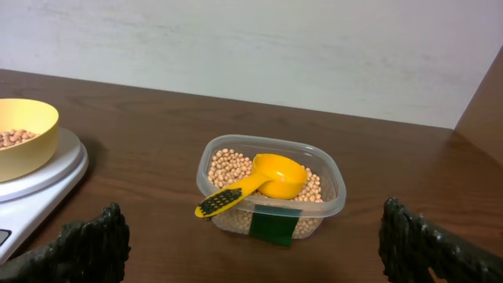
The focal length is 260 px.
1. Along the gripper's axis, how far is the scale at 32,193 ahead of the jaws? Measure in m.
0.148 m
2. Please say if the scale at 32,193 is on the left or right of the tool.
left
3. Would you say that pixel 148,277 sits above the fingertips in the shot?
no
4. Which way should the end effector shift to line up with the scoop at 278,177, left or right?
right
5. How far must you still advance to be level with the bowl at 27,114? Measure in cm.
22.1 cm
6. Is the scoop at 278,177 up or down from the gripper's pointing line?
down
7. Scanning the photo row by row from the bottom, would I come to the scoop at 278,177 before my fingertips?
no
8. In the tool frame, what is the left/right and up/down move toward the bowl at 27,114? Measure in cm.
left by 27.3 cm, then down by 2.8 cm
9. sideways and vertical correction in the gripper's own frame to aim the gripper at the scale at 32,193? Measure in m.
left by 0.232 m, then down by 0.093 m
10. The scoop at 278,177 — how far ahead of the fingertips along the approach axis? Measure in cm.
16.8 cm
